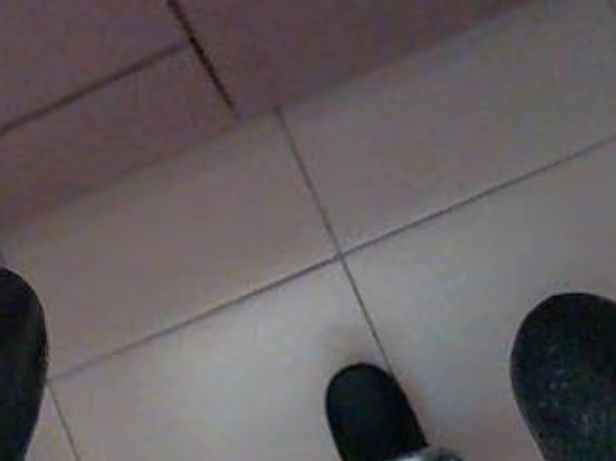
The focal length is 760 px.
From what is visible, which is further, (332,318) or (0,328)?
(332,318)

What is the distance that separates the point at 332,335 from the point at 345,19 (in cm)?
26.1

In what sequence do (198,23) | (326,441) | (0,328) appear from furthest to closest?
(326,441) > (198,23) > (0,328)

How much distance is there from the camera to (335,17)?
1.656 feet

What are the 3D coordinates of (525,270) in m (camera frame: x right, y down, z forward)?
(0.176, 0.033, 0.636)

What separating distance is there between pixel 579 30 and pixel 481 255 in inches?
7.85

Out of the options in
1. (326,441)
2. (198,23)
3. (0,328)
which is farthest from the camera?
(326,441)

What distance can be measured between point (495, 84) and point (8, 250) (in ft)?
1.46

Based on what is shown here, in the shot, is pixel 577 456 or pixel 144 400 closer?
pixel 577 456

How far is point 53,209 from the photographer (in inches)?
25.76

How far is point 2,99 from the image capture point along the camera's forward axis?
1.345 ft

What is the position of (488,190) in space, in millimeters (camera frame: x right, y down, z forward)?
(147, -32, 642)

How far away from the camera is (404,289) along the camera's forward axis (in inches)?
25.22

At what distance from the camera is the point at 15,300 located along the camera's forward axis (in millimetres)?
89

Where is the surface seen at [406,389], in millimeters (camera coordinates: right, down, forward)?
(81, 133, 633)

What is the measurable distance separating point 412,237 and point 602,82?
195mm

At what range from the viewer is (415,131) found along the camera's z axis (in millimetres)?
649

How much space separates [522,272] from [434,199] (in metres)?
0.09

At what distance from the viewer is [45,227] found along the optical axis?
66.2cm

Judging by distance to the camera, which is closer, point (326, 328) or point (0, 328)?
point (0, 328)

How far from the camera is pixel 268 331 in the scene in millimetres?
644

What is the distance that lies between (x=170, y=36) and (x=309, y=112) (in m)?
0.24

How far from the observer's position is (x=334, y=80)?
24.38 inches
